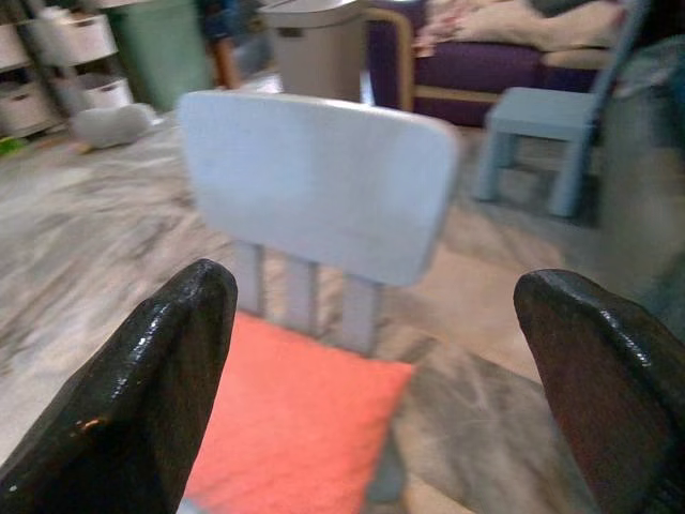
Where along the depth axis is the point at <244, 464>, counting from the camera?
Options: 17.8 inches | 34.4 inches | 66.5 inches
17.8 inches
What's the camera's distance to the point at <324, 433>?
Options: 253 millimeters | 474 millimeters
474 millimeters
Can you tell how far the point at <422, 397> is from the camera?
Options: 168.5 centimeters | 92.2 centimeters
92.2 centimeters
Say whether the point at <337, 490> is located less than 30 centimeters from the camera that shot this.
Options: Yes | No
No
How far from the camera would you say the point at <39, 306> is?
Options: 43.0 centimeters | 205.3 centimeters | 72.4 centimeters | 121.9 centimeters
121.9 centimeters
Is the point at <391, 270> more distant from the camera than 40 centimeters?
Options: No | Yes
Yes
